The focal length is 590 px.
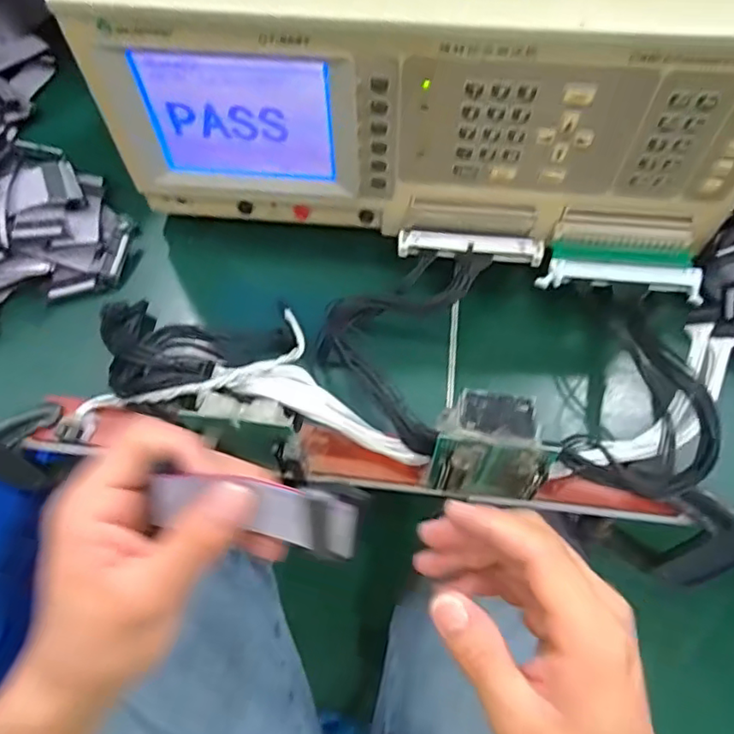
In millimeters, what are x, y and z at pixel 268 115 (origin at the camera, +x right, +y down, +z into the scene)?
(-64, -162, 383)

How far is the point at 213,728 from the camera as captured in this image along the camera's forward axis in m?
0.38

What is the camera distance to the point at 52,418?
39.1 centimetres

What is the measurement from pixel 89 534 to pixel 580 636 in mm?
207

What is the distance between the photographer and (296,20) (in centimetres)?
31.9

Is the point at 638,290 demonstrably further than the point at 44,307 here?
No

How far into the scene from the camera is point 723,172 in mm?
377

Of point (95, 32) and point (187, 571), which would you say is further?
point (95, 32)

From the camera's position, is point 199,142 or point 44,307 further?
point 44,307

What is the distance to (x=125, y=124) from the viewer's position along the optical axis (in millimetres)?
391

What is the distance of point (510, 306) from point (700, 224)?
0.14 metres

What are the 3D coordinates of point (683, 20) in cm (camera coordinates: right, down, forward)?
(16.5, -18.1, 30.9)

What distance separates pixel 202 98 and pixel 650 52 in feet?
0.86

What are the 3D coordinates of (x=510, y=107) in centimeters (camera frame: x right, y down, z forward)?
(8.5, -15.3, 35.0)

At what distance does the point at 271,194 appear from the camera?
0.44 meters

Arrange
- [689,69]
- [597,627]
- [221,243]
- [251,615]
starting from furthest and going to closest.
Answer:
1. [221,243]
2. [251,615]
3. [689,69]
4. [597,627]

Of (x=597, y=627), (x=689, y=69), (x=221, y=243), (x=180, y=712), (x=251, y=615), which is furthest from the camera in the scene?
(x=221, y=243)

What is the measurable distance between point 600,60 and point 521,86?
42 mm

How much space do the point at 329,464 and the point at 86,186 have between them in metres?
0.30

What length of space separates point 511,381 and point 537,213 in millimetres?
122

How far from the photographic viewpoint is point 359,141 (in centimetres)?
38.4

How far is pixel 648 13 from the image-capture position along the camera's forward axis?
312mm

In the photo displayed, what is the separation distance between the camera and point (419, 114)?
35.8cm
